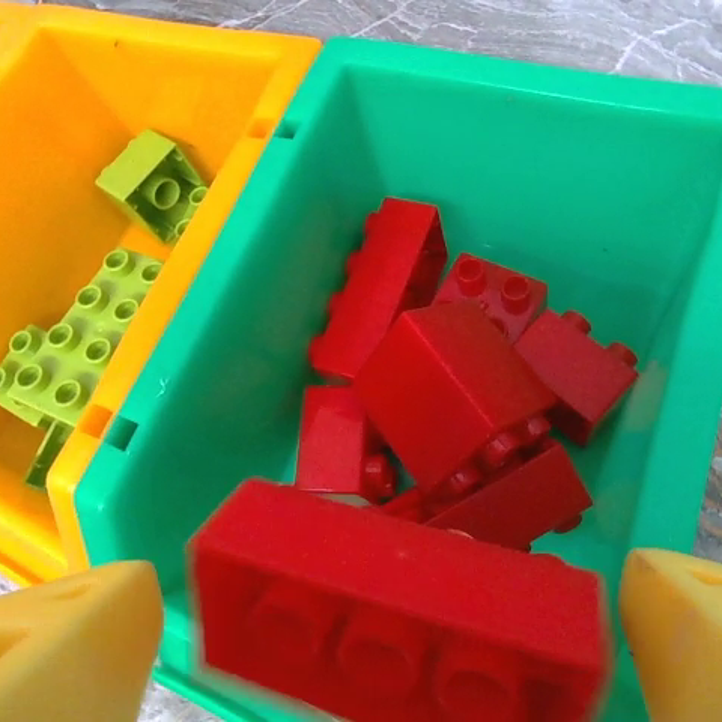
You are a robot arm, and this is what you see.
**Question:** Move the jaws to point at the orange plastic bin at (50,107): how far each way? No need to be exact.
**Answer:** left 122 millimeters; up 65 millimeters

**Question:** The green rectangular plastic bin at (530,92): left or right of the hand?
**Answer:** right

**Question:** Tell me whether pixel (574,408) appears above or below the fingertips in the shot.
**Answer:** above

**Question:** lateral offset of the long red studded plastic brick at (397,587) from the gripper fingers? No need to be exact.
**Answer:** right 1 millimeter

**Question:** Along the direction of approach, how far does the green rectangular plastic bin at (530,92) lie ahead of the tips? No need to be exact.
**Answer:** 90 millimeters

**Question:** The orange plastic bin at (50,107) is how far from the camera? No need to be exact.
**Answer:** 213 millimeters

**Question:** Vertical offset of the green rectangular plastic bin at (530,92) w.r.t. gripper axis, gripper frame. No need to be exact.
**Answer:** up 70 millimeters

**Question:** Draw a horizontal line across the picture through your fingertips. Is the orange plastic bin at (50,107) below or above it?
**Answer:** above

